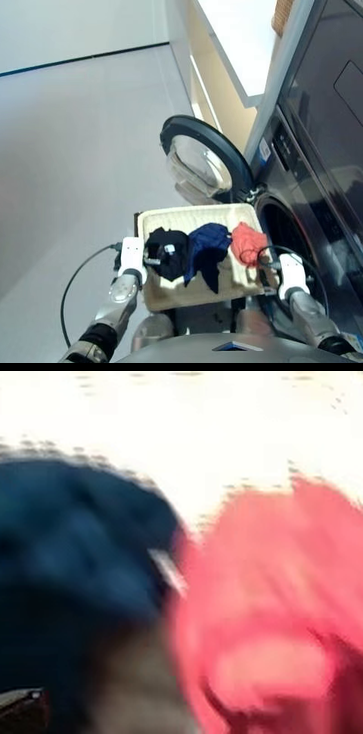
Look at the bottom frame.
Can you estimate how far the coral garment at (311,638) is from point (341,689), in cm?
2.1 centimetres
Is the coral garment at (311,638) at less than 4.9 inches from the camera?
no
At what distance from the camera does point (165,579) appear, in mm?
311 millimetres
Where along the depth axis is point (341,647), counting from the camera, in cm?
23.8 centimetres
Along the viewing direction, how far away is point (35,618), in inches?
11.5 inches
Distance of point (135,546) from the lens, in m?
0.309 metres
